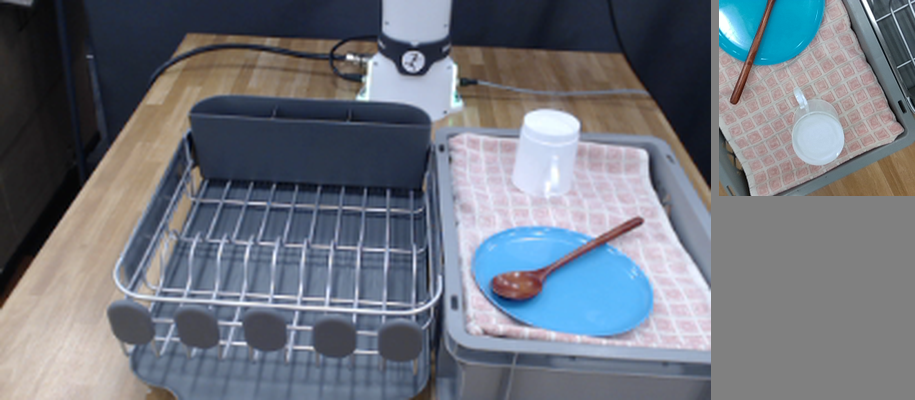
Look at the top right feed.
- Can you tell how far the spoon near x=753, y=51 is from the camera in centimetres? Round it. Number only.
= 35
- Which has the larger depth value, the mug near x=818, y=135 or the plate near x=779, y=33?
= plate
- If I'm looking through this camera, how far away is the point at x=898, y=84 in centimetres? Round it. Number only.
= 36
- Camera-to-point at x=790, y=11 range in centimetres? Round it. Number only.
= 36
- Depth reading at the point at x=801, y=81 in centimetres? Round it. Number only.
= 38
- So how far is the spoon near x=753, y=51 from the mug near x=818, y=135 in centimetres? Round it. Number only.
= 15
- Give me the range from the camera to the point at x=822, y=68. Use centimetres. Round it. Number only.
= 38
- Can you tell how far the point at x=866, y=17 is from the camera in centimetres? Round it. Number only.
= 34
